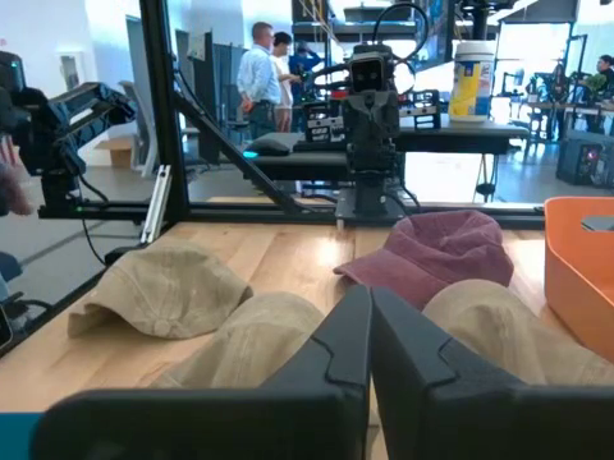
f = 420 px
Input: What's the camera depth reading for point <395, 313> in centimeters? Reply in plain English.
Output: The distance from the camera to point <395, 313> is 8.5 centimetres.
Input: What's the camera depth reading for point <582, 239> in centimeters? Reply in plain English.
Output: The distance from the camera to point <582, 239> is 48.1 centimetres.
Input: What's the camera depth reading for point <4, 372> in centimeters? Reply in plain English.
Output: The distance from the camera to point <4, 372> is 39.5 centimetres.
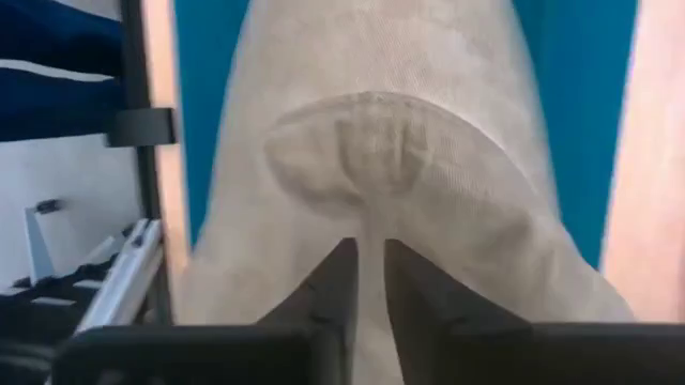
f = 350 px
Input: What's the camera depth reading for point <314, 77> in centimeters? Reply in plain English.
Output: The distance from the camera to point <314, 77> is 12.7 centimetres.
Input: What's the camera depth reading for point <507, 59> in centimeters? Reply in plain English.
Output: The distance from the camera to point <507, 59> is 13.5 centimetres.
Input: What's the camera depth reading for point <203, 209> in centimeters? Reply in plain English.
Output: The distance from the camera to point <203, 209> is 25.3 centimetres.
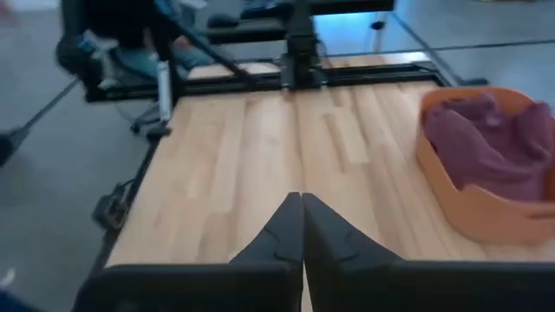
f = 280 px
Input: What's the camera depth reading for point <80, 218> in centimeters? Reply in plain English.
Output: The distance from the camera to point <80, 218> is 158.5 centimetres.
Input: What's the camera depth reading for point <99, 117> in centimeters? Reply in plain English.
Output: The distance from the camera to point <99, 117> is 234.9 centimetres.
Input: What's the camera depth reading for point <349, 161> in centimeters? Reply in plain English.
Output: The distance from the camera to point <349, 161> is 58.5 centimetres.
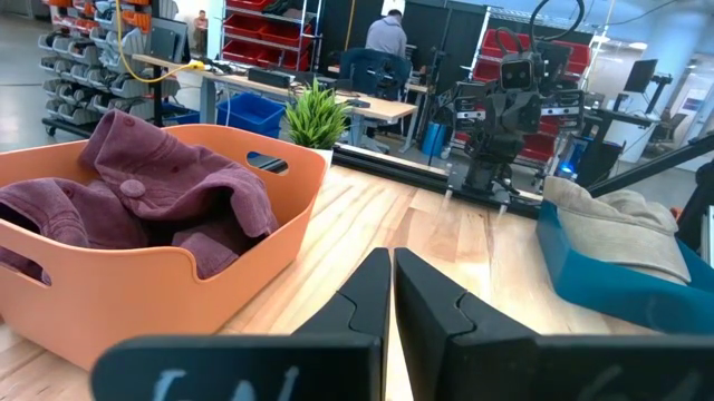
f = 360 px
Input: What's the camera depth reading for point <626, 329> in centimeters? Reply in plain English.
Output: The distance from the camera to point <626, 329> is 41.8 centimetres.
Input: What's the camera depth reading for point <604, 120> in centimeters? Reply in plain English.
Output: The distance from the camera to point <604, 120> is 346.4 centimetres.
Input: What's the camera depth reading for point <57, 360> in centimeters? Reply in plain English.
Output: The distance from the camera to point <57, 360> is 25.2 centimetres.
